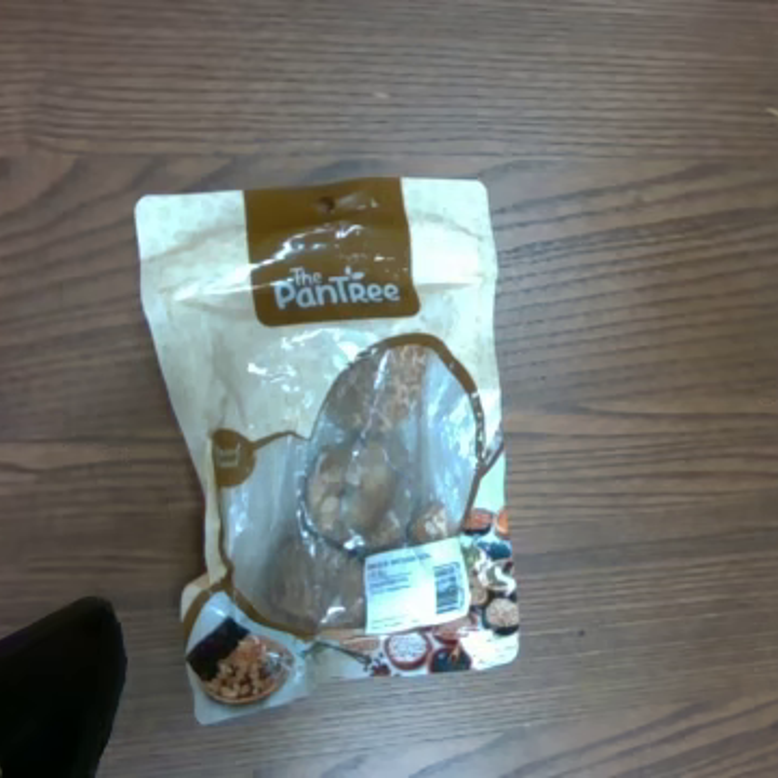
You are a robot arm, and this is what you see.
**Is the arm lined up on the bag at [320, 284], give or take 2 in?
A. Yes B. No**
B

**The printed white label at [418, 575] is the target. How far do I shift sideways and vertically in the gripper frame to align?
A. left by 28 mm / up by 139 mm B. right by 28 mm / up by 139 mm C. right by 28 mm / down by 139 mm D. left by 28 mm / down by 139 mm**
D

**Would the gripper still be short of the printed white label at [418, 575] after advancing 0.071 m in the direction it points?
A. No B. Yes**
B

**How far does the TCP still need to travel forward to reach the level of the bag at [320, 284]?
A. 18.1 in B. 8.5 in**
B

